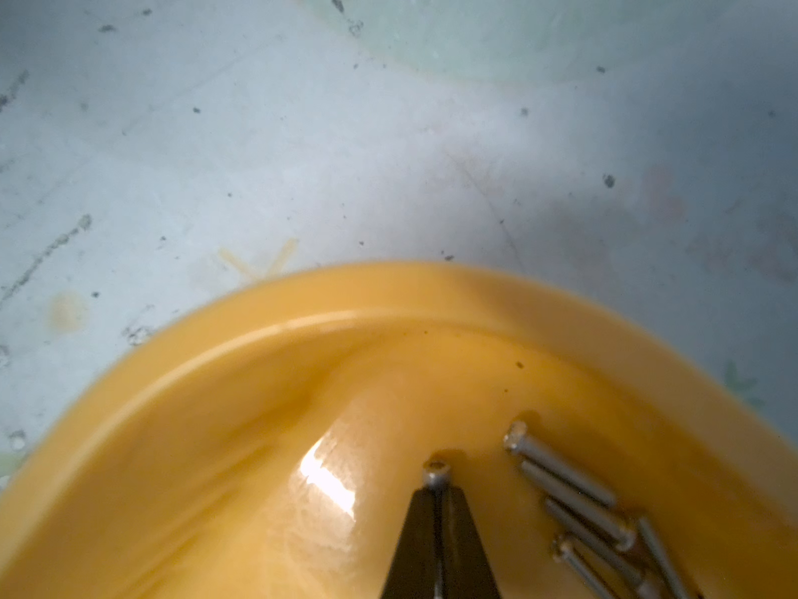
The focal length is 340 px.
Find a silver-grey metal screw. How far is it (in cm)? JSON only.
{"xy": [522, 446], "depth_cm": 9.2}
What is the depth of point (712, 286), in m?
0.096
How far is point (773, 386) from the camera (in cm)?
9.6
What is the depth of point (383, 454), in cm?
9.5
